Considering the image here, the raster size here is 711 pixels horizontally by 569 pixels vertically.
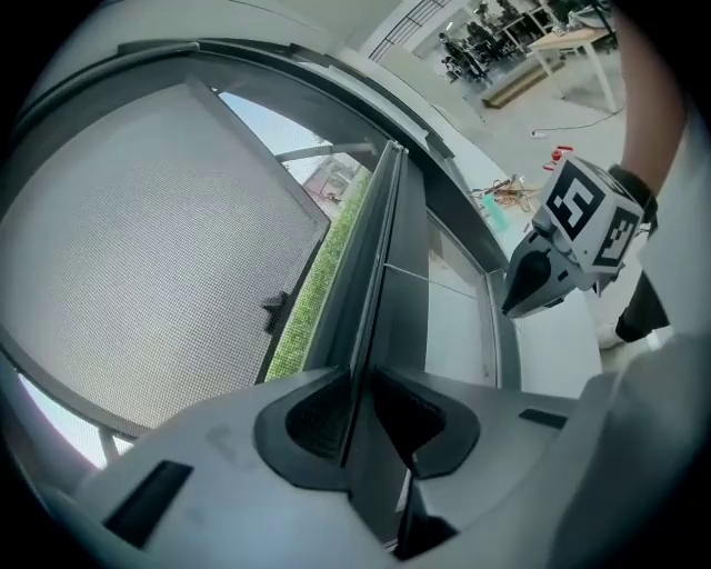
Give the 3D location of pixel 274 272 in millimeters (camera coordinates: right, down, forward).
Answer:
(-242, -31, 460)

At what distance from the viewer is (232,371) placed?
318mm

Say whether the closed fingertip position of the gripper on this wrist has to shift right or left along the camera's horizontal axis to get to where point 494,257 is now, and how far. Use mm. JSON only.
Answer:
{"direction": "right", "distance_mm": 588}

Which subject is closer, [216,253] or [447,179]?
[216,253]

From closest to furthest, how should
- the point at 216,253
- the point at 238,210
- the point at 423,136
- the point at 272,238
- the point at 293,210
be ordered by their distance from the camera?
1. the point at 216,253
2. the point at 238,210
3. the point at 272,238
4. the point at 293,210
5. the point at 423,136

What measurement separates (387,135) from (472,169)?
4.917 ft

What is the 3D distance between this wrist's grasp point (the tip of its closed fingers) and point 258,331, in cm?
39.4

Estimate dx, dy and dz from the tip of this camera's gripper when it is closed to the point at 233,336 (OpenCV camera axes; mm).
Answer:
(-306, 73, 231)

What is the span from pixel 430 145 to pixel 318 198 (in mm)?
1930

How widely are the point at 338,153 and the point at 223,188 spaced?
1.107 feet

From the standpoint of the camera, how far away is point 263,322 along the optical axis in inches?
15.98

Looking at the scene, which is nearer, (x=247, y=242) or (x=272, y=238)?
(x=247, y=242)

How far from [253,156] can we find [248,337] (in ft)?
1.813

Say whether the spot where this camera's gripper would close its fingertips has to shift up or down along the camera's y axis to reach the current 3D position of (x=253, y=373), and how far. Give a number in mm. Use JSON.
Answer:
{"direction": "down", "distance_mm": 177}

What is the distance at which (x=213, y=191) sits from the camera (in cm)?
32.3

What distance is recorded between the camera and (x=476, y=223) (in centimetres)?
52.0

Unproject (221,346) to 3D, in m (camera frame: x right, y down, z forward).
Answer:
(-0.315, 0.145, 0.312)

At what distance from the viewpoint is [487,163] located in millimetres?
1047

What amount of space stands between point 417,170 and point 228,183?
0.518m

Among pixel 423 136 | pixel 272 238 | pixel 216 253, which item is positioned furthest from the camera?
pixel 423 136

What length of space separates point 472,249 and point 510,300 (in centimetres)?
56.2

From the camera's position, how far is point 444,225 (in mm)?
566

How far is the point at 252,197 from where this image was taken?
0.417 metres

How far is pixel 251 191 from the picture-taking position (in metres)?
0.414

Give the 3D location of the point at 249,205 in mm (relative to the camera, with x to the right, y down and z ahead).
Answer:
(-313, -227, 409)

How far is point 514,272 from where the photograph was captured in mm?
167

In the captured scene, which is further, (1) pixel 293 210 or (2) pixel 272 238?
(1) pixel 293 210
